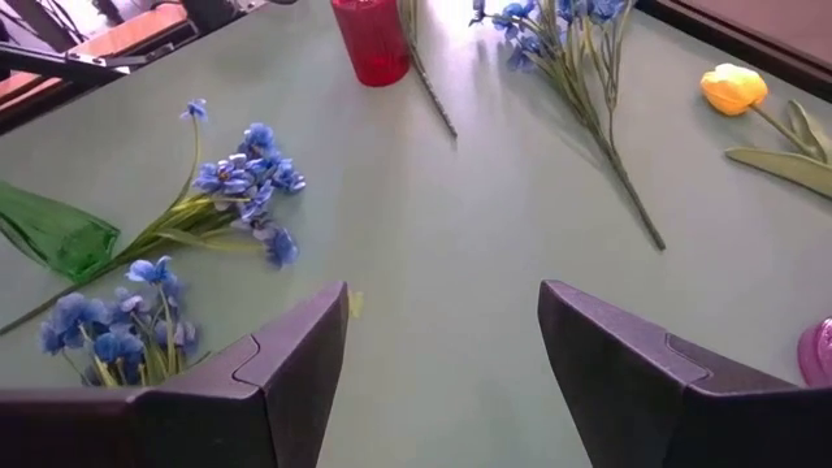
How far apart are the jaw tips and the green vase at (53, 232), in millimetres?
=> The green vase at (53, 232) is 385 millimetres away.
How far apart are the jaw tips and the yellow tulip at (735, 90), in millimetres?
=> The yellow tulip at (735, 90) is 351 millimetres away.
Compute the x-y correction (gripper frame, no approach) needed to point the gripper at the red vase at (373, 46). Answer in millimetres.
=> The gripper should go 50 millimetres left and 79 millimetres up.
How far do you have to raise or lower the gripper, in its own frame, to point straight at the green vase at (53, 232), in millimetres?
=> Move the gripper 67 millimetres down.
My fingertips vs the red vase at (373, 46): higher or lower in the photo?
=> The fingertips are lower in the photo.
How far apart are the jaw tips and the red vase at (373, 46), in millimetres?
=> The red vase at (373, 46) is 356 millimetres away.
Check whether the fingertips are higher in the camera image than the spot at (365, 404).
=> Yes.
